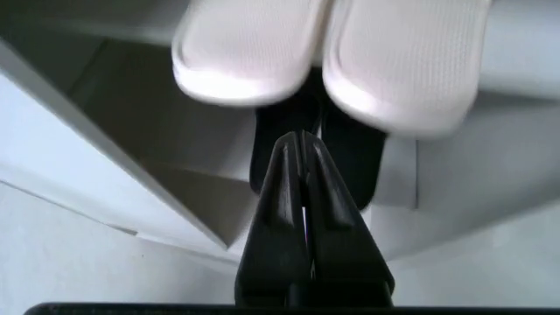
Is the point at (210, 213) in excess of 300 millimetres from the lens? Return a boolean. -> true
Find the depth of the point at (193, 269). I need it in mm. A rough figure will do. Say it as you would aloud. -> six hundred twenty-five millimetres
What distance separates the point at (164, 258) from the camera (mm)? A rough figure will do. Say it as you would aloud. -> six hundred forty-five millimetres
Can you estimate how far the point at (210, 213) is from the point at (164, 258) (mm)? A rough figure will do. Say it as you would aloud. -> one hundred eighty-four millimetres
